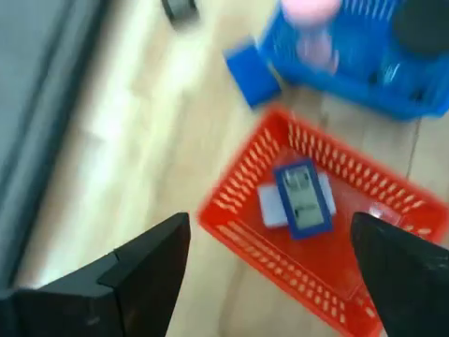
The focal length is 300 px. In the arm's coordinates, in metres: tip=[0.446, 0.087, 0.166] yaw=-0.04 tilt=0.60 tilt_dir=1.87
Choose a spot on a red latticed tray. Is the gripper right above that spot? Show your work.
Red latticed tray: pixel (252, 202)
Going straight down, the gripper lands at: (298, 231)
Gap right in the image ≈ -0.044 m
Gap up in the image ≈ 0.027 m
Image right, in the arm's axes = (cos(yaw), sin(yaw)) = (cos(-0.04), sin(-0.04)) = (0.999, -0.040)
Image up, in the arm's axes = (-sin(yaw), cos(yaw)) = (0.040, 0.999)
Move = gap right × image right + gap up × image up = -0.044 × (0.999, -0.040) + 0.027 × (0.040, 0.999) = (-0.043, 0.029) m
Target = tip + move = (0.446, 0.087) + (-0.043, 0.029) = (0.403, 0.116) m
Length of the move = √((-0.043)² + 0.029²) = 0.052 m
Lined up (within 0.02 m)? 0.052 ≥ 0.02, so no
